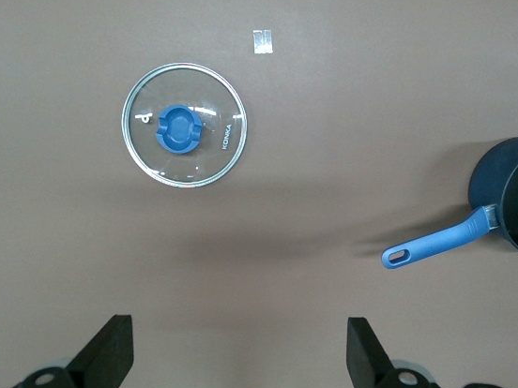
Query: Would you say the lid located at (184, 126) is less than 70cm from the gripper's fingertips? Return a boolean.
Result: True
